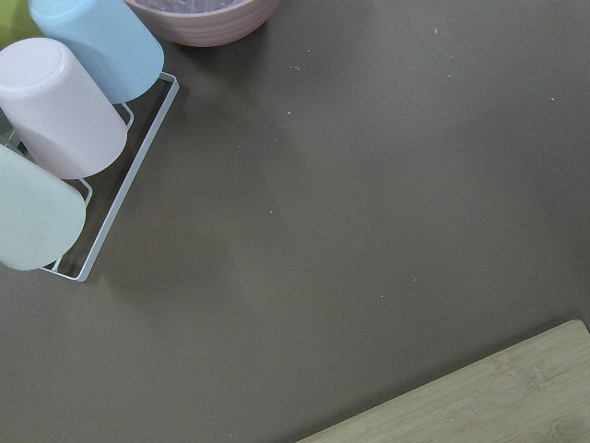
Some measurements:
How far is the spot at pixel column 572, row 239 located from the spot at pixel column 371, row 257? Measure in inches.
8 in.
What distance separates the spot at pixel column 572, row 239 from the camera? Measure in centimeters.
42 cm.
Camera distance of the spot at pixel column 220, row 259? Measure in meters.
0.42 m.
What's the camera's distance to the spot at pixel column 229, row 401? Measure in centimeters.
38 cm.
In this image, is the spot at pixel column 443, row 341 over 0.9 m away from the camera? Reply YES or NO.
NO.
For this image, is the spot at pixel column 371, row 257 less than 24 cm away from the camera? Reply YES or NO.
NO.
